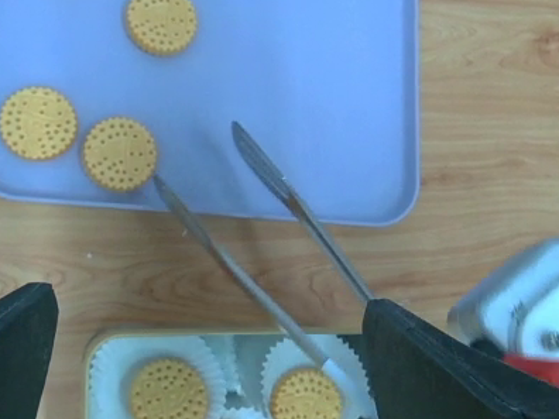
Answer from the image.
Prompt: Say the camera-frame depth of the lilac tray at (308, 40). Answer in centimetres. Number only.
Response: 45.0

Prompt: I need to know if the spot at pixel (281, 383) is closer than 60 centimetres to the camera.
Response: Yes.

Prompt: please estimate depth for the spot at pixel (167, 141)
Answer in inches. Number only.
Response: 15.9

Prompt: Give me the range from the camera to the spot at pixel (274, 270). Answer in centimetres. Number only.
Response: 41.9

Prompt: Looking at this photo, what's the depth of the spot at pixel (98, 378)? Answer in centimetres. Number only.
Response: 35.3

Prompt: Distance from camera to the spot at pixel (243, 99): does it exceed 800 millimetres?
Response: No.

